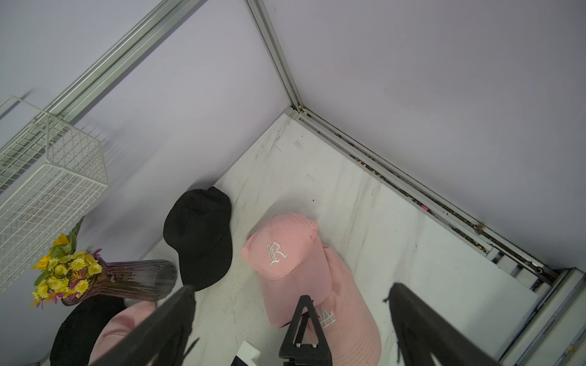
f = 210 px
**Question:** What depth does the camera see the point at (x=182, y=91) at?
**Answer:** 510 mm

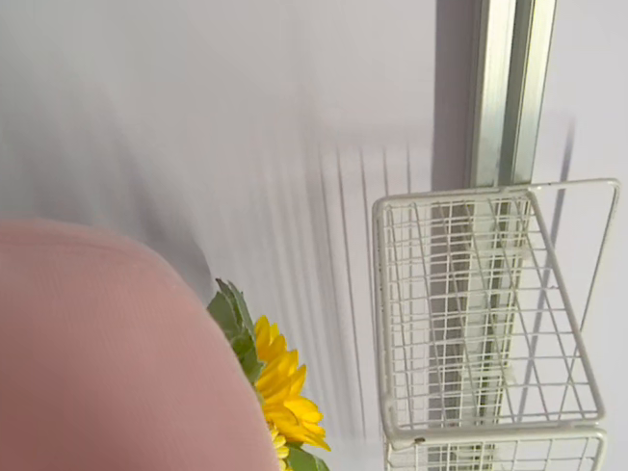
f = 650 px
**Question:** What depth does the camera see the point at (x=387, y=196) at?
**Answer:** 363 mm

